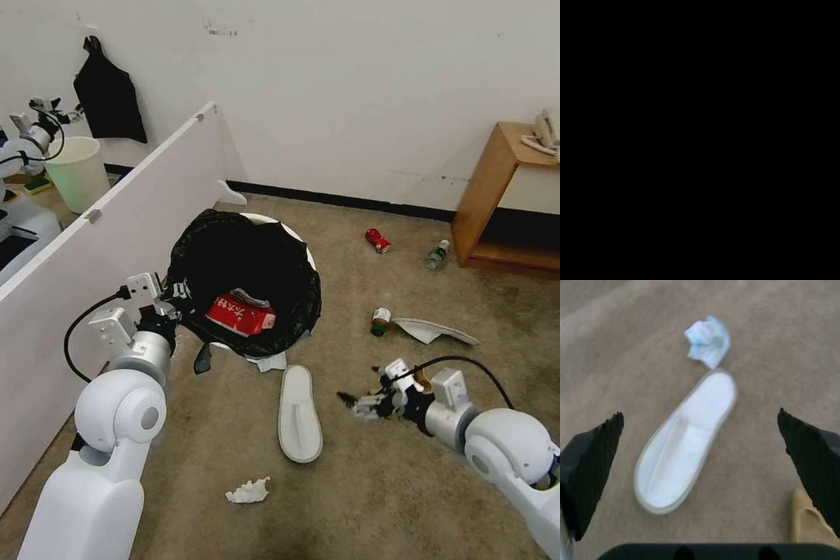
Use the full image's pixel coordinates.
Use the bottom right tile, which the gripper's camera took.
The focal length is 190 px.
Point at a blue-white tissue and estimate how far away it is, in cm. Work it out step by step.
Pixel: (708, 340)
Opposite edges: (688, 328), (726, 353)
Size in pixels = sqrt((726 - 688)^2 + (353 - 328)^2) = 45 px
Physical size ≈ 11.4 cm
Depth = focal length * physical size / size in pixels = 190 * 11.4 / 45 = 48.1 cm
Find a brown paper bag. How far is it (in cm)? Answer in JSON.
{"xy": [810, 521], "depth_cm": 31.5}
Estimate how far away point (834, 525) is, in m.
0.084
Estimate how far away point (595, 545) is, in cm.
35.1
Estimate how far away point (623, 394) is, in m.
0.469
